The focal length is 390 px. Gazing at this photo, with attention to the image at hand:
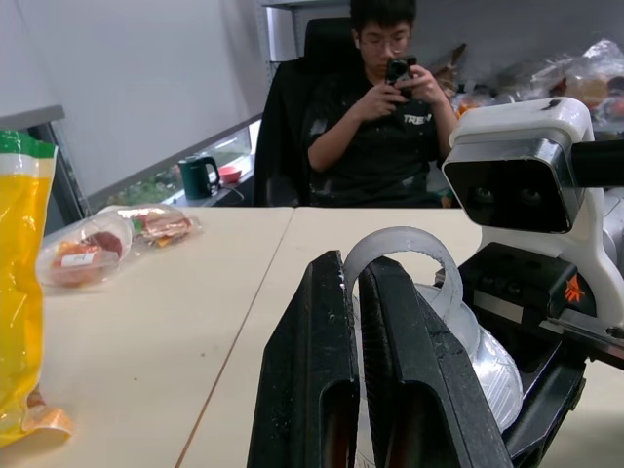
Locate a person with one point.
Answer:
(382,117)

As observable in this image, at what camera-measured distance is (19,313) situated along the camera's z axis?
300 mm

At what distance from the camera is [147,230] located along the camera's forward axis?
0.571 metres

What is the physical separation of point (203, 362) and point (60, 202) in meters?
0.683

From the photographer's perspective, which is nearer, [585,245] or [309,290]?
[309,290]

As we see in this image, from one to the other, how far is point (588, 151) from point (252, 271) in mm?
434

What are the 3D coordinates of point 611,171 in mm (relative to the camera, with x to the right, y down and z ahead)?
(94, -20, 119)

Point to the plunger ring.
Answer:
(402, 255)

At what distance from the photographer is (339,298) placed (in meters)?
0.075

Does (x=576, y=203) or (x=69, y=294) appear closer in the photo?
(x=576, y=203)

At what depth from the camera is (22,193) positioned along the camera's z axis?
31.6 cm

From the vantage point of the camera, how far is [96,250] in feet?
1.626

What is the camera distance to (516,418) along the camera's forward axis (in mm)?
112

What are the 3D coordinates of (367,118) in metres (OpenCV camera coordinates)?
(0.160, -0.327, 1.088)

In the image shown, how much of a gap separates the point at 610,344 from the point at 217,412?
28.8 cm

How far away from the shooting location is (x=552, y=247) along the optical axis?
0.495ft

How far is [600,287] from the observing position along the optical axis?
0.489 feet

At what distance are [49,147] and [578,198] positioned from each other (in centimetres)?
38.7
